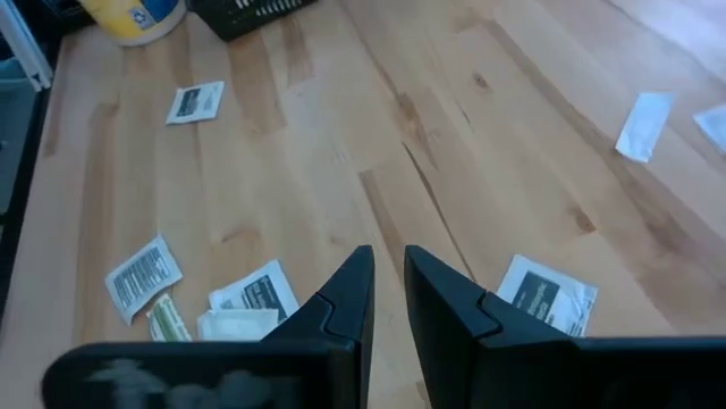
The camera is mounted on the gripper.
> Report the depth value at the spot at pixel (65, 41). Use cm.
50.9 cm
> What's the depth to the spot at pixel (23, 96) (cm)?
45.0 cm
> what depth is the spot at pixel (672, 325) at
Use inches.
8.0 in
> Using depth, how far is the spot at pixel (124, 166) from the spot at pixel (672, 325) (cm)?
44.5 cm
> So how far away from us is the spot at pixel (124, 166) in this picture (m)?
0.358 m
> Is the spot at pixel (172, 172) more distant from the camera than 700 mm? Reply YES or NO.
NO
